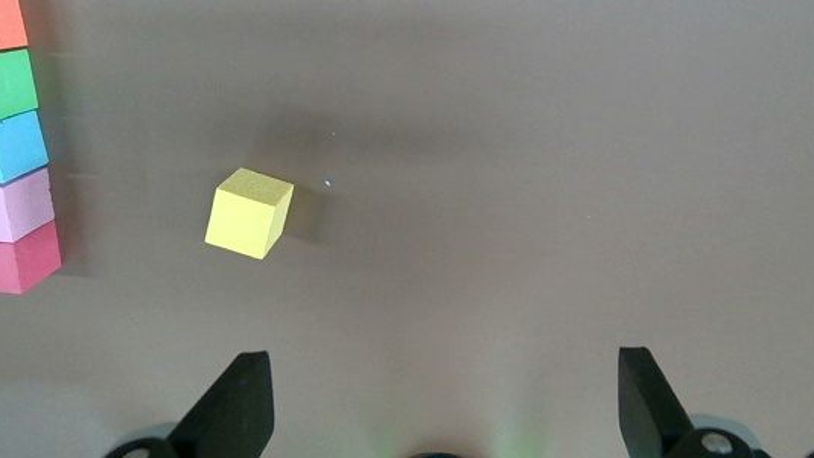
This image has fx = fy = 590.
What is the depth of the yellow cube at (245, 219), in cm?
59.0
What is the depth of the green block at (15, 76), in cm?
58.1
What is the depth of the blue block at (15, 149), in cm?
60.0
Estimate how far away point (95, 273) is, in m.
0.669
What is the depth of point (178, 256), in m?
0.660
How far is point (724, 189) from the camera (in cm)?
61.8
